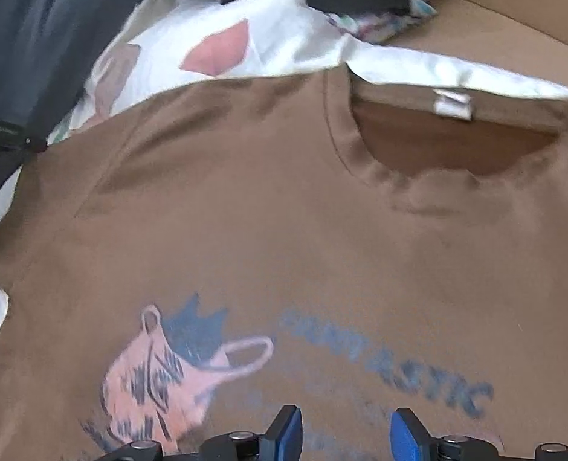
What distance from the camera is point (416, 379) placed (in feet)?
0.61

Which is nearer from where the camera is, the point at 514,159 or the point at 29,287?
the point at 514,159

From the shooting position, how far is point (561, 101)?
244 millimetres

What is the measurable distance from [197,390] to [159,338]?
1.88 inches

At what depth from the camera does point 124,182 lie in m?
0.37

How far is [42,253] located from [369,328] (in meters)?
0.30

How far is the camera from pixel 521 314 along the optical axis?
18.6 centimetres

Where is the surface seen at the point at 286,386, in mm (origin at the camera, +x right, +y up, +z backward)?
(0, -75, -211)

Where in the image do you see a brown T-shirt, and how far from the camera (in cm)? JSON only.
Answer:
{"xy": [480, 238], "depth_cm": 22.0}

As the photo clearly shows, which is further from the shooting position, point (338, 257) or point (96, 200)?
point (96, 200)

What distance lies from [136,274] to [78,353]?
69mm

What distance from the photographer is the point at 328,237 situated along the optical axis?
0.850ft

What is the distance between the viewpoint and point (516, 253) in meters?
0.21

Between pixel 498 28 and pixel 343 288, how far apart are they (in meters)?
0.35

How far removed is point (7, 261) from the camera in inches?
15.41

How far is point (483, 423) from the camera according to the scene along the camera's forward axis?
6.40 inches

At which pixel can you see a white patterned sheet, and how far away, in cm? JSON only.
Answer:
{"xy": [251, 22], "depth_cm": 40.3}

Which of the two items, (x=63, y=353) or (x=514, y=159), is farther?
(x=63, y=353)

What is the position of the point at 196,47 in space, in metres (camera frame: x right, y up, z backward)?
(-0.092, 0.184, -0.420)
